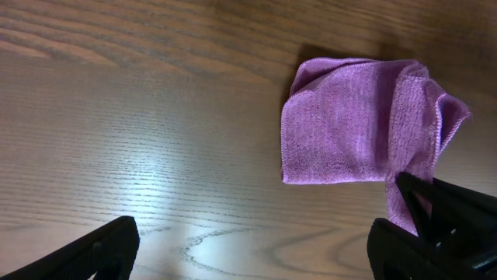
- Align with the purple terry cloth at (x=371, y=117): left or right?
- right
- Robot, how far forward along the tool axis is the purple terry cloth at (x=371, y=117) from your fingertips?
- 202 millimeters
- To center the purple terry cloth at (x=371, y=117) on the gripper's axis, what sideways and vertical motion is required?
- right by 140 millimeters and down by 32 millimeters
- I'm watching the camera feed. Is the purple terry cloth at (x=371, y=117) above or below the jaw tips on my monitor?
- above
